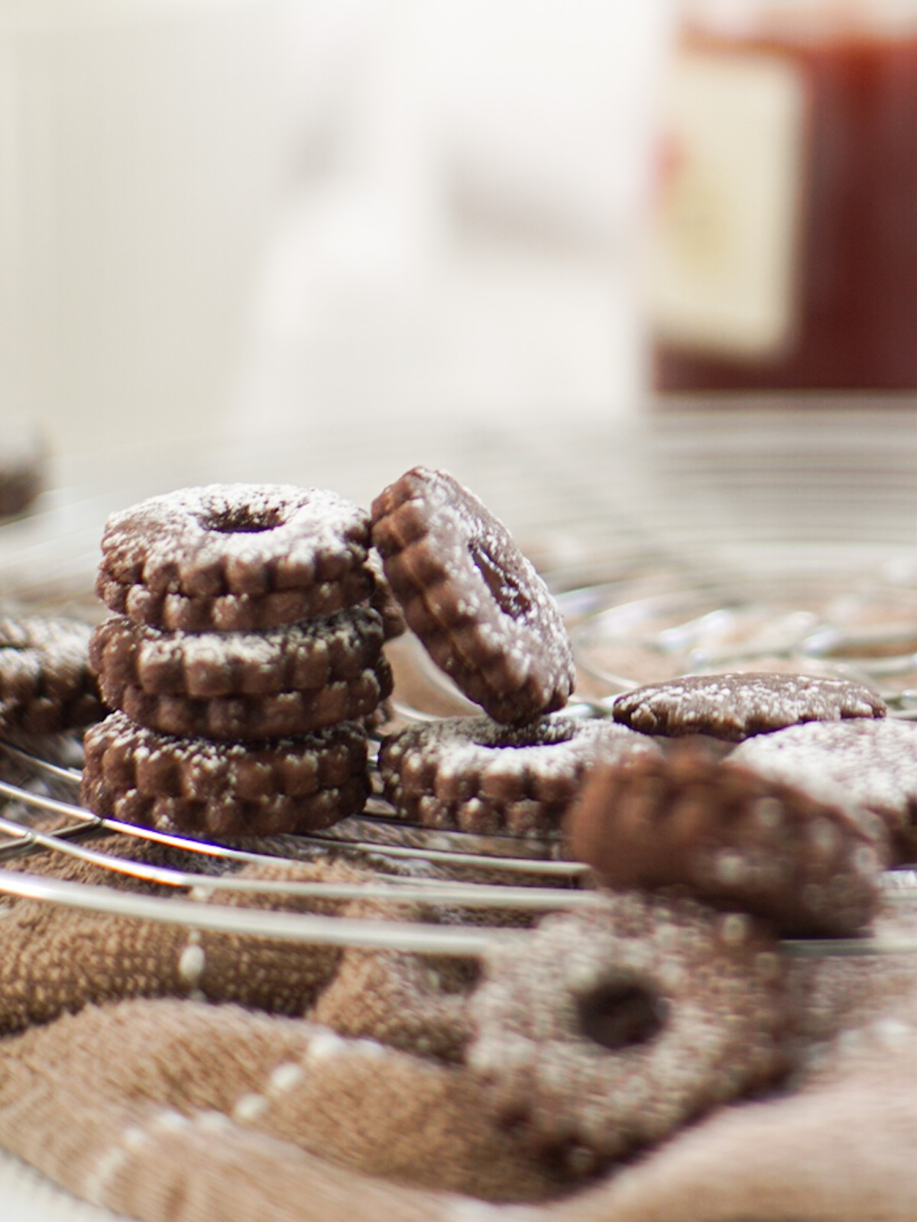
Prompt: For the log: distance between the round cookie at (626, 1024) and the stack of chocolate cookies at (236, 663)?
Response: 7.8 cm

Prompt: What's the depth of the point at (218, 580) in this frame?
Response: 34.8 cm

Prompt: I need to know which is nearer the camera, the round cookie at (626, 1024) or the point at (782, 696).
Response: the round cookie at (626, 1024)

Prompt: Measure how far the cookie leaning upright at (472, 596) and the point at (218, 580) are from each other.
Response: 3.7 cm

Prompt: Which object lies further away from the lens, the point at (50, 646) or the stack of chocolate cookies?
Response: the point at (50, 646)

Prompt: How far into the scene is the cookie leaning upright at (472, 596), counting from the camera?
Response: 35.1 cm

